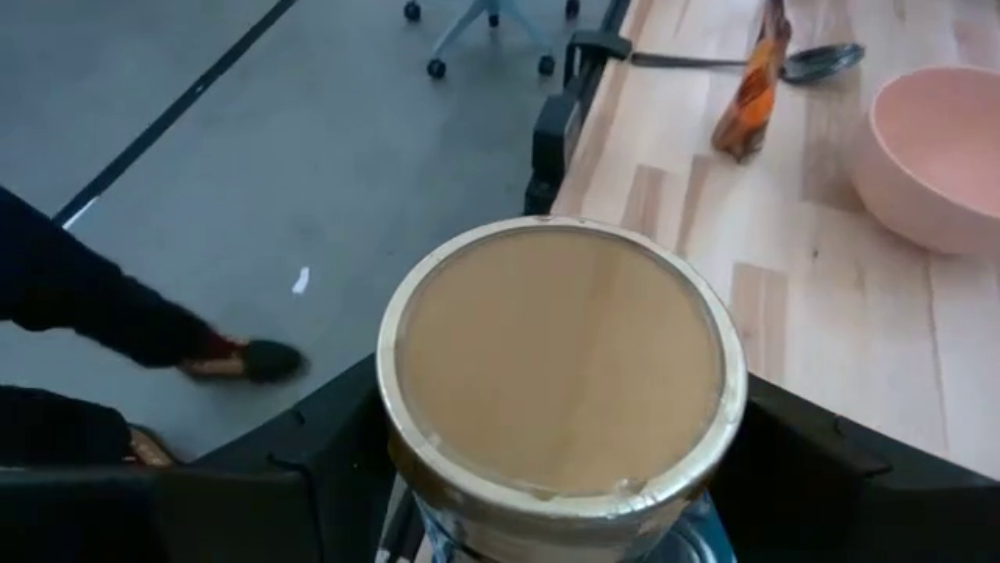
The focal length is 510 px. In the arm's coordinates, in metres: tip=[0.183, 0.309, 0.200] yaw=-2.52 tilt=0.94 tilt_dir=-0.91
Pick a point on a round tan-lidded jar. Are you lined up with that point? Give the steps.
Round tan-lidded jar: pixel (564, 368)
Where the gripper would land, going straight down: (550, 369)
Offset right in the image ≈ 0.002 m
Offset up in the image ≈ -0.011 m
Image right, in the arm's axes = (cos(yaw), sin(yaw)) = (cos(-2.52), sin(-2.52)) = (-0.813, -0.582)
Image up, in the arm's axes = (-sin(yaw), cos(yaw)) = (0.582, -0.813)
Move = offset right * image right + offset up * image up = 0.002 * (-0.813, -0.582) + (-0.011) * (0.582, -0.813) = (-0.008, 0.008) m
Target = tip + move = (0.183, 0.309) + (-0.008, 0.008) = (0.175, 0.317) m
Distance to move = sqrt((-0.008)^2 + 0.008^2) = 0.011 m
Lined up (within 0.02 m)? 0.011 < 0.02, so yes
